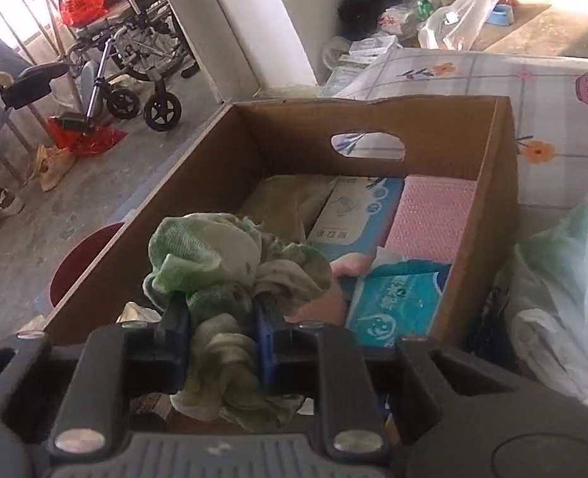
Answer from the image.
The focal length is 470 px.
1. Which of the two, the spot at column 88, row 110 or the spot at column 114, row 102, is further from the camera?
The spot at column 114, row 102
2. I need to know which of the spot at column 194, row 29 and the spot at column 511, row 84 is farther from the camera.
The spot at column 194, row 29
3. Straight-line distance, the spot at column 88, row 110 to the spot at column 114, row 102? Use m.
0.34 meters
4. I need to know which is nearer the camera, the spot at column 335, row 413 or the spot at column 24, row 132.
The spot at column 335, row 413
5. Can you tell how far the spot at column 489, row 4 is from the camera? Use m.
1.45 meters
